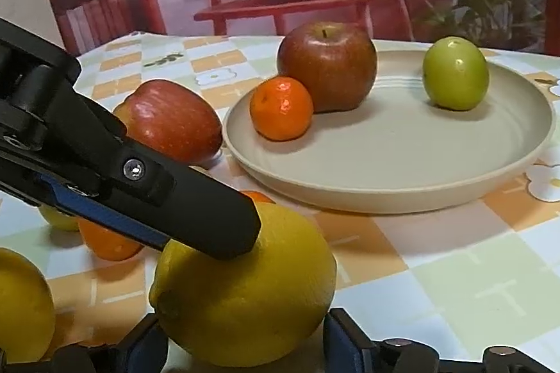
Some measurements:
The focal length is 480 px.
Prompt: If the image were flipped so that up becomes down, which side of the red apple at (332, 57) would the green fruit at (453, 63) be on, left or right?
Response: right

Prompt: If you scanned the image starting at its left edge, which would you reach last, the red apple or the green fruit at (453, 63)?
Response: the green fruit

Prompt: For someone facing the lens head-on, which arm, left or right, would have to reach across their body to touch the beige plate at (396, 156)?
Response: right

